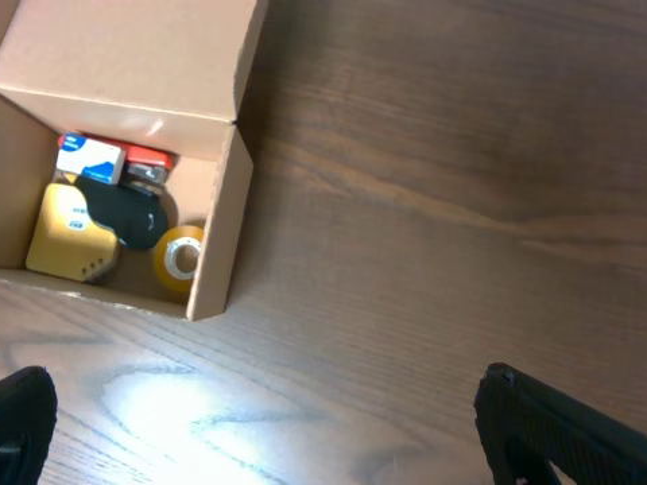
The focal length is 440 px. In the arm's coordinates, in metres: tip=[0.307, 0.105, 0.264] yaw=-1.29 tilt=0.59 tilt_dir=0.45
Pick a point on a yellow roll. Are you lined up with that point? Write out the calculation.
Yellow roll: pixel (185, 236)
Where the gripper would land: (300, 333)
Offset right in the image ≈ -0.093 m
Offset up in the image ≈ 0.080 m
Image right, in the arm's axes = (cos(yaw), sin(yaw)) = (cos(-1.29), sin(-1.29)) = (0.277, -0.961)
Image up, in the arm's axes = (-sin(yaw), cos(yaw)) = (0.961, 0.277)
Move = offset right × image right + offset up × image up = -0.093 × (0.277, -0.961) + 0.080 × (0.961, 0.277) = (0.051, 0.112) m
Target = tip + move = (0.307, 0.105) + (0.051, 0.112) = (0.358, 0.217) m
Length of the move = √(0.051² + 0.112²) = 0.123 m
Lined up (within 0.02 m)? 0.123 ≥ 0.02, so no
